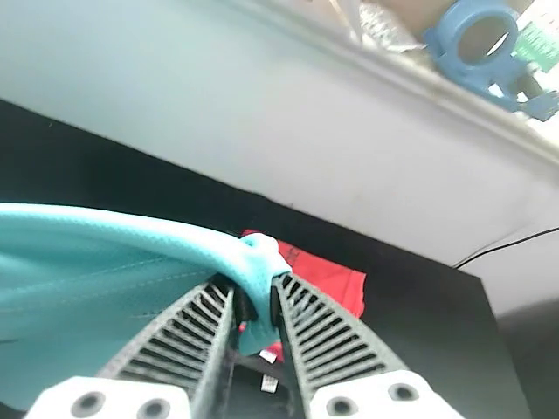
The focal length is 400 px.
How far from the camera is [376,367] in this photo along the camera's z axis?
0.085 metres

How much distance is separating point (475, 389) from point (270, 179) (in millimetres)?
383

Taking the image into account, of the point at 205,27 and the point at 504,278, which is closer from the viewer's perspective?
the point at 205,27

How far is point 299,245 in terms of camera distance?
0.543 meters

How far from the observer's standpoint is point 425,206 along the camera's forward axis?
21.88 inches

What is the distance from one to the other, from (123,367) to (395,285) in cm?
54.0

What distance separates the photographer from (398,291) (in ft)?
1.863

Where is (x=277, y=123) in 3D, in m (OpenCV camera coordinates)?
(0.003, -0.100, 0.492)

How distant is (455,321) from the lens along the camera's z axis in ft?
1.899

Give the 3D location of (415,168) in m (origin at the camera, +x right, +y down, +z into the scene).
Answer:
(0.181, -0.045, 0.513)

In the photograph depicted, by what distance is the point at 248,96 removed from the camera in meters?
0.471

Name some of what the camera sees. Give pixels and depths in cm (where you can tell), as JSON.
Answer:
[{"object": "red shirt", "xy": [328, 275], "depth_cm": 50.8}, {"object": "light blue shirt", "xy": [95, 263]}, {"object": "pale wall", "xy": [263, 114], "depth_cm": 48.6}]

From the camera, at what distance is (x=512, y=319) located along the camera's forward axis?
720mm

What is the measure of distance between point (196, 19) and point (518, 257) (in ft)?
1.851

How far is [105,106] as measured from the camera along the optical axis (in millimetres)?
508

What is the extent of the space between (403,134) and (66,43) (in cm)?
40.8

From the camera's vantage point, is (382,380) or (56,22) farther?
(56,22)

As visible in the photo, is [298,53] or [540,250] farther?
[540,250]
